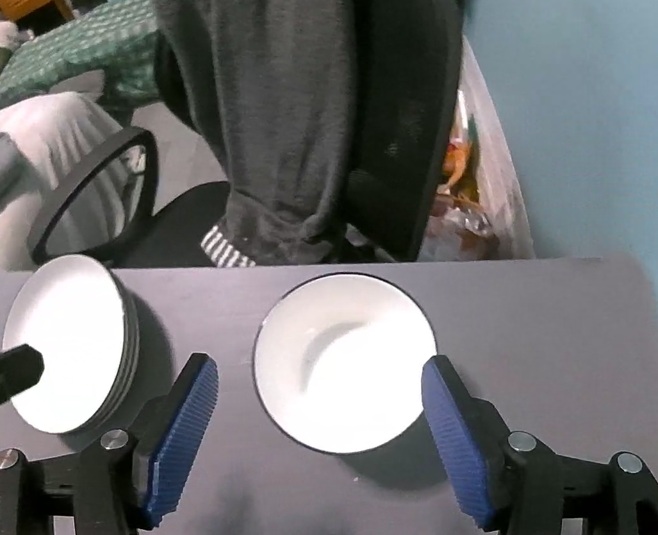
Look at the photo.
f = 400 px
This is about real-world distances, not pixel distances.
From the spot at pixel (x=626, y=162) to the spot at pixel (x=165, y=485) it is 44.9 centimetres.
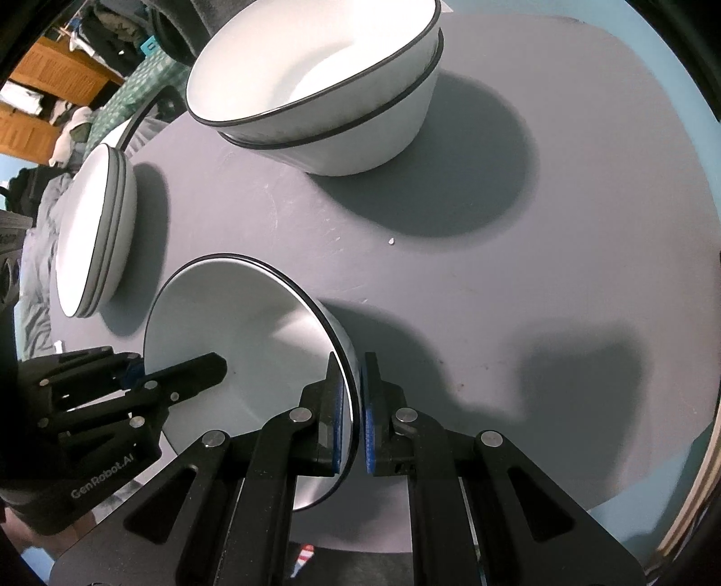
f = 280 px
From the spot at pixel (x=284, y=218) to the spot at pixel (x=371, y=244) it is 6.0 centimetres.
